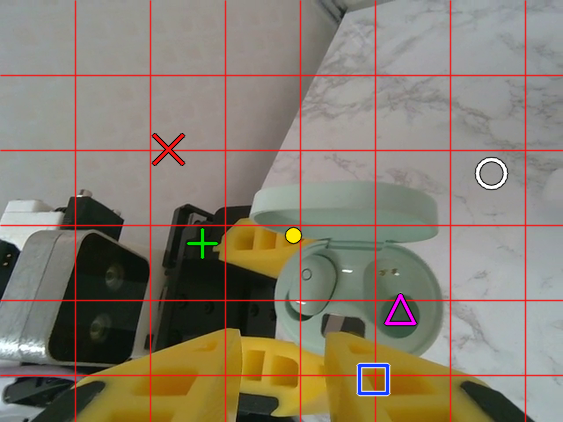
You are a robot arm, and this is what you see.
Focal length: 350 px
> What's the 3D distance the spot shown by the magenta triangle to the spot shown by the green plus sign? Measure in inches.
4 inches.
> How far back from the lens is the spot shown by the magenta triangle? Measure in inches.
4 inches.
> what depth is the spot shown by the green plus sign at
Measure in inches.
6 inches.
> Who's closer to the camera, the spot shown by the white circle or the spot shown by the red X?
The spot shown by the white circle.
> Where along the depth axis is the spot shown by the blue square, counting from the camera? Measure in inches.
3 inches.
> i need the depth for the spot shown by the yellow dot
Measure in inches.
5 inches.
